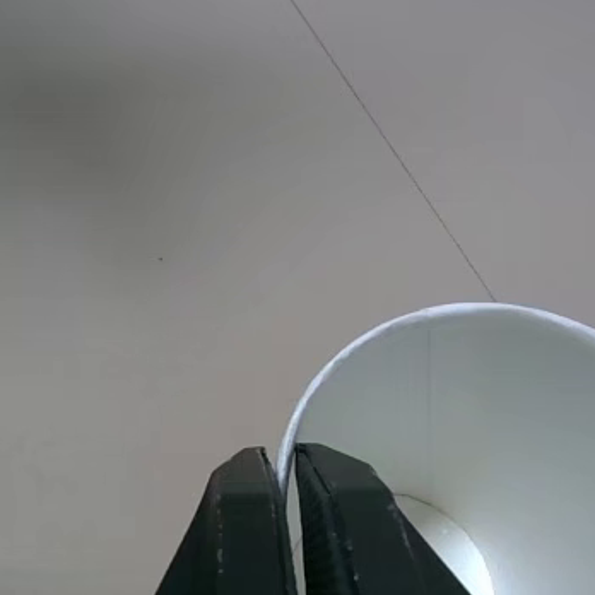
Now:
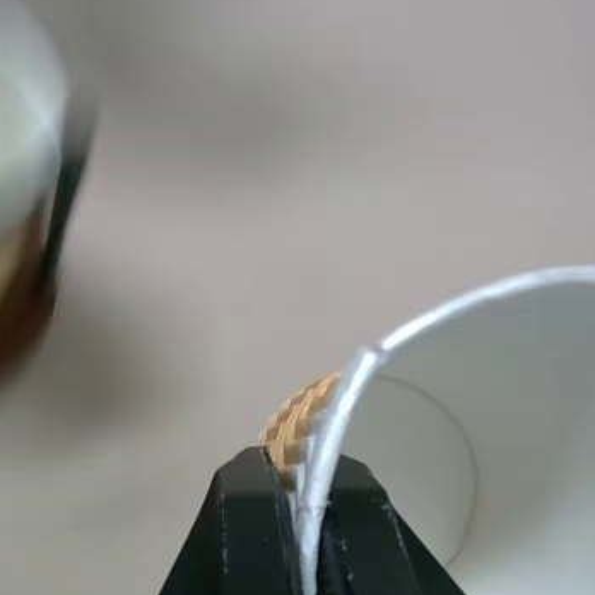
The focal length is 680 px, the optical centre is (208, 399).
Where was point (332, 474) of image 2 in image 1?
moved
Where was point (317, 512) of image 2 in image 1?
moved
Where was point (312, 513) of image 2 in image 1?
moved
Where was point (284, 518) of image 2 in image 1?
on the gripper
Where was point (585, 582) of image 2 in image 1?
out of view
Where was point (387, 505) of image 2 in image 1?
on the gripper
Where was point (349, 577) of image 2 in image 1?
on the gripper
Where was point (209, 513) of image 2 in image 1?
on the gripper
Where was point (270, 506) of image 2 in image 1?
on the gripper
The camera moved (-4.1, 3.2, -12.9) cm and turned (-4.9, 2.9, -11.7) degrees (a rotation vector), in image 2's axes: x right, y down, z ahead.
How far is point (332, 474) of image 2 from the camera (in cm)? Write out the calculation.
Same point in image 1: it moved, so can't triangulate
Depth by eye ≈ 7.1 cm
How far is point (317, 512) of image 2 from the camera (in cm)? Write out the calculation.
Same point in image 1: it moved, so can't triangulate
Depth by eye ≈ 6.9 cm
